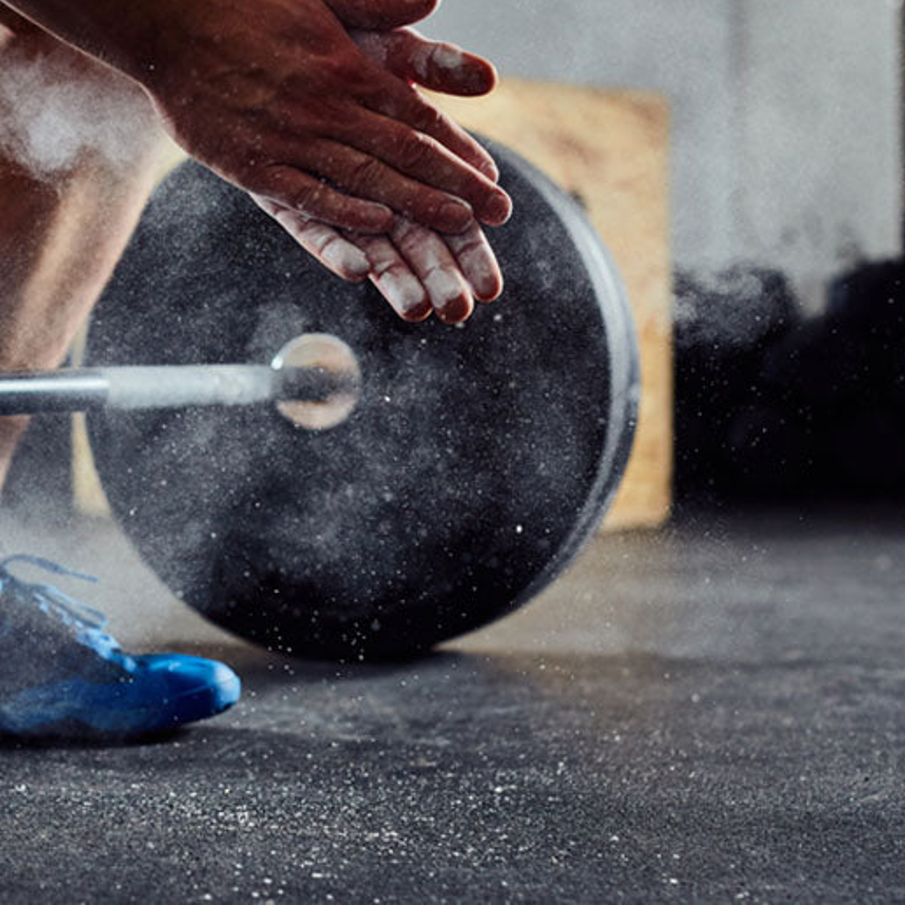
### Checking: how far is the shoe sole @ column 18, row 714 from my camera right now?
1.73 meters

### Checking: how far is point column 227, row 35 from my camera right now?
1.53 meters

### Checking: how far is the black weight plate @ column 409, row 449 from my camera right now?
1.92 meters

